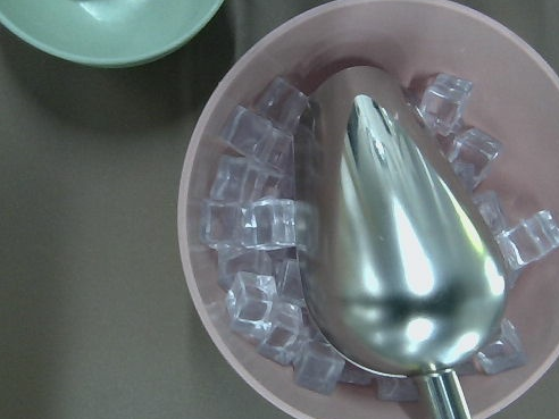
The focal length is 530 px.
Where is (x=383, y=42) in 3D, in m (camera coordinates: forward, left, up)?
(0.266, -0.052, 0.083)

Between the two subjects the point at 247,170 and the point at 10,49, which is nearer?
the point at 247,170

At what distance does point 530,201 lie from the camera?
0.962ft

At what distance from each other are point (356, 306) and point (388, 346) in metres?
0.022

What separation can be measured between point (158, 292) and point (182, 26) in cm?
15.4

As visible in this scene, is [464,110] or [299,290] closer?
[299,290]

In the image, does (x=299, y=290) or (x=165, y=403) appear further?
(x=165, y=403)

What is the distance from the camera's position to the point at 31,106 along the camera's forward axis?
300 mm

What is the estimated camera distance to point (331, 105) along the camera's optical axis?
10.42 inches

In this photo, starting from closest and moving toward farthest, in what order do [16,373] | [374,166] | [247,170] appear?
[374,166], [247,170], [16,373]

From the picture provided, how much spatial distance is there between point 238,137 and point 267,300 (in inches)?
3.25

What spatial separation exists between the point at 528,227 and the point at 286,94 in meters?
0.142

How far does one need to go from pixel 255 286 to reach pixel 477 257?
103 mm

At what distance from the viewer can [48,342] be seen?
0.980ft

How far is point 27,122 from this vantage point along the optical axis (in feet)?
0.981

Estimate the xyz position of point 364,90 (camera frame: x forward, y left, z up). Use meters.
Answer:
(0.262, -0.042, 0.059)

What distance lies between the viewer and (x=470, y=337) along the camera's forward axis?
231 mm

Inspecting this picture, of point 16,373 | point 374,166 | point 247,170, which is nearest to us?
point 374,166

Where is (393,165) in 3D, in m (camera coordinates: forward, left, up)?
(0.248, -0.053, 0.021)

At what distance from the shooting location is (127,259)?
308 millimetres

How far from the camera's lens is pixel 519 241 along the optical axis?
277 millimetres

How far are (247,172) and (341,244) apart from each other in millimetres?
63

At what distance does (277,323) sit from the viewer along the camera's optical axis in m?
0.258
